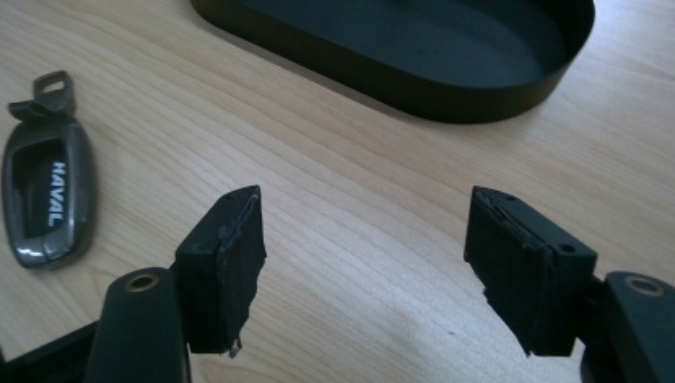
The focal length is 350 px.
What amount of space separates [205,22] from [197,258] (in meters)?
0.244

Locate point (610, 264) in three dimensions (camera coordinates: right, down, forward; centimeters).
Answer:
(12.9, 3.4, 16.6)

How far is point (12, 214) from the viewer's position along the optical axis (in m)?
0.166

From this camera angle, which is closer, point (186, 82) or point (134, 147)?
point (134, 147)

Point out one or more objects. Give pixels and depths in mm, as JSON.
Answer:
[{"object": "oval tray", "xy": [444, 85], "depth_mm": 183}, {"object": "car key fob", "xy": [46, 198], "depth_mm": 170}]

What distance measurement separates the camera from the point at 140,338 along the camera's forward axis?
0.052 metres

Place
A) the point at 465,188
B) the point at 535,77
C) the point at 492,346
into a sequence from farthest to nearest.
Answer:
the point at 535,77 → the point at 465,188 → the point at 492,346

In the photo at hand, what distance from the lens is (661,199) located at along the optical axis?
182 millimetres

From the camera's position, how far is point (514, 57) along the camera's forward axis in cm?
23.1

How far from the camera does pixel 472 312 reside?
15.7 centimetres

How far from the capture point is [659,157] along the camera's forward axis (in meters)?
0.194

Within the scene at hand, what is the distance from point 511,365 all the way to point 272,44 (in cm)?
22.2

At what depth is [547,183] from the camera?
18.7cm

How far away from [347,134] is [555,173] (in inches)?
4.53

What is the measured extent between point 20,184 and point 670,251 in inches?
12.52

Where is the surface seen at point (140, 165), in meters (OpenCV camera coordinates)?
(-0.111, -0.015, 0.197)

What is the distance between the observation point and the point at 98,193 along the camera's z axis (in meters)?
0.189

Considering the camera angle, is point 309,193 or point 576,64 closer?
point 309,193
